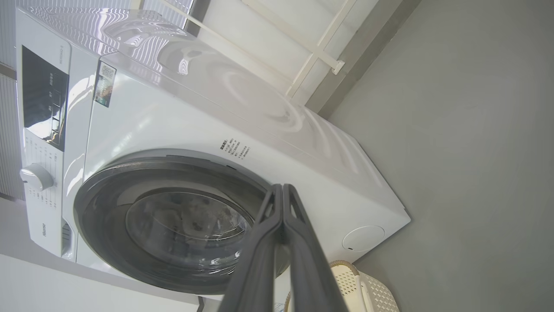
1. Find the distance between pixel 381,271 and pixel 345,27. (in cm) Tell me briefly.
The distance from pixel 381,271 to pixel 345,27 is 110.0 cm.
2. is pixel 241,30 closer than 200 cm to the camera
yes
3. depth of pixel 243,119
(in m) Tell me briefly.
From the viewpoint of this photo, pixel 243,119 is 0.385 m away.
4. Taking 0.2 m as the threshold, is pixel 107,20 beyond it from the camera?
yes
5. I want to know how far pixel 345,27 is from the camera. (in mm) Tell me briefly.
From the viewpoint of this photo, pixel 345,27 is 1062 mm away.
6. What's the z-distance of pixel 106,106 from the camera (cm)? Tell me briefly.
The range from the camera to pixel 106,106 is 31.9 cm.
